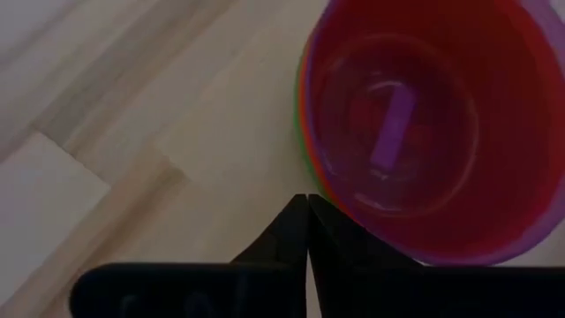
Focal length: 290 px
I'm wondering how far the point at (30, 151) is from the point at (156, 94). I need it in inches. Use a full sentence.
Taking depth into account, the point at (156, 94) and the point at (30, 151) are 2.4 inches apart.
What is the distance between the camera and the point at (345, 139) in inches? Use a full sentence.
The range from the camera to the point at (345, 139) is 5.7 inches.
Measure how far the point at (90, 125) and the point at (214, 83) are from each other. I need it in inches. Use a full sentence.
The 3D distance between the point at (90, 125) and the point at (214, 83) comes to 2.4 inches.
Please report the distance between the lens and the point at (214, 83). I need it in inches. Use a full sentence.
The range from the camera to the point at (214, 83) is 5.8 inches.
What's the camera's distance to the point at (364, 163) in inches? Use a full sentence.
In camera coordinates, the point at (364, 163) has a depth of 5.8 inches.
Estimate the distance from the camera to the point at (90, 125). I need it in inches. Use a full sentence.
The point at (90, 125) has a depth from the camera of 5.3 inches.
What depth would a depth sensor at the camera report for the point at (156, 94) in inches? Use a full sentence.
The distance from the camera to the point at (156, 94) comes out to 5.6 inches.
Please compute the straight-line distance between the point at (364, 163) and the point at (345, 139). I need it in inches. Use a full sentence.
The distance from the point at (364, 163) to the point at (345, 139) is 0.6 inches.
